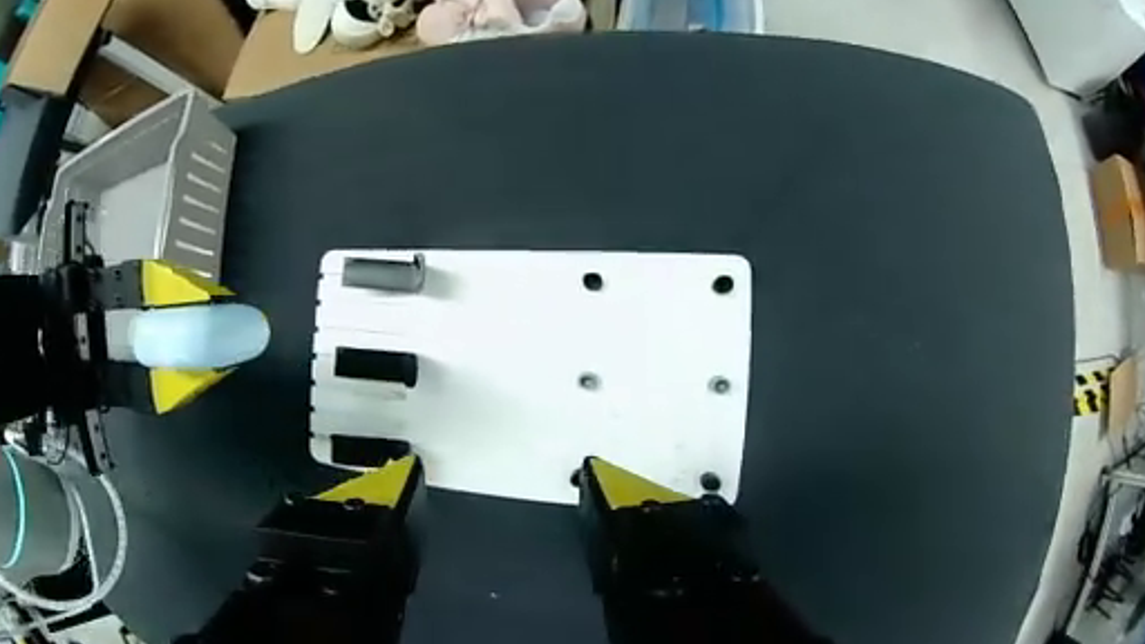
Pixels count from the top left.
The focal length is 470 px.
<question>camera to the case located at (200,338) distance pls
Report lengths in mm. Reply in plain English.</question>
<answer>The case located at (200,338) appears at a camera distance of 141mm.</answer>
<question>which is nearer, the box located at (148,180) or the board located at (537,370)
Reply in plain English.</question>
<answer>Out of the box located at (148,180) and the board located at (537,370), closest to the camera is the board.</answer>
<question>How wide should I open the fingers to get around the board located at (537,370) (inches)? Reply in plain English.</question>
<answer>The true width of the board located at (537,370) is 6.3in.</answer>
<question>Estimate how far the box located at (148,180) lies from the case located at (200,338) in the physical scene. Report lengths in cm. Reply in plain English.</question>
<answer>As the crow flies, the case located at (200,338) to the box located at (148,180) is 46.1cm.</answer>
